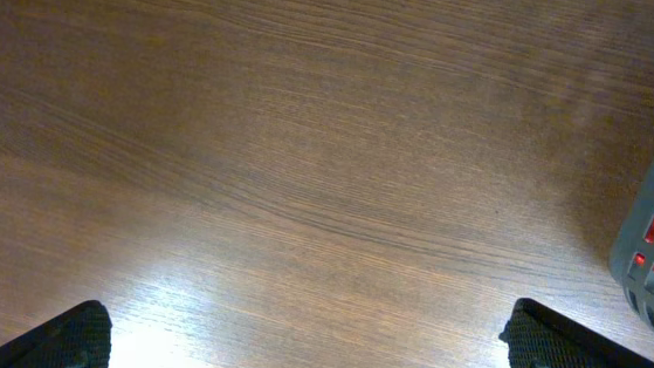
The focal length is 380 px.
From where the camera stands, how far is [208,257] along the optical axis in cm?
38.7

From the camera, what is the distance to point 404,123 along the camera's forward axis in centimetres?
34.0

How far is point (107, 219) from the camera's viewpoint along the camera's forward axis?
396 millimetres

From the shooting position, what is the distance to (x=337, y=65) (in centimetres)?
33.9

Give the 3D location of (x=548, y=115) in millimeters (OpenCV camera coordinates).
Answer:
(188, -58, 322)

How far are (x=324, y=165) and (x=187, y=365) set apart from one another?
26.9cm

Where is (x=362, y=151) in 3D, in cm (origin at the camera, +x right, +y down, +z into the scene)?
(3.2, -2.9, 34.9)

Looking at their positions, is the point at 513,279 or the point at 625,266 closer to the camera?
the point at 625,266

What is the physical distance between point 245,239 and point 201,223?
0.156 ft

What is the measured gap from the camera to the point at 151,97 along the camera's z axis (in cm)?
36.8

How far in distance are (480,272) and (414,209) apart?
0.09m

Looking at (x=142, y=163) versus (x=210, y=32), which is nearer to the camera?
(x=210, y=32)

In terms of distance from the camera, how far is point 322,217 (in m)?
0.36

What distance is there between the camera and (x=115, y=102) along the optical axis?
0.37 m

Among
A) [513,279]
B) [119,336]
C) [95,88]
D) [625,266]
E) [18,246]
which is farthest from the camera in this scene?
[18,246]

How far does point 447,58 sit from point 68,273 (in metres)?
0.45

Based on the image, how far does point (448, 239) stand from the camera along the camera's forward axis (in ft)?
1.15

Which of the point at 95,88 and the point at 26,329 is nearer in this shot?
the point at 95,88

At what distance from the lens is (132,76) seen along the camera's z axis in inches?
14.46

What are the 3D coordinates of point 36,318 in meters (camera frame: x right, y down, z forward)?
(-0.335, 0.155, 0.430)

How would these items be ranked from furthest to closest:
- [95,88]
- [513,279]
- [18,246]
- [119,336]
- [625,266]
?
[18,246]
[95,88]
[513,279]
[625,266]
[119,336]

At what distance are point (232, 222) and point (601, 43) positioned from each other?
14.13 inches

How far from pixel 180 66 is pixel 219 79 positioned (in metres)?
0.04
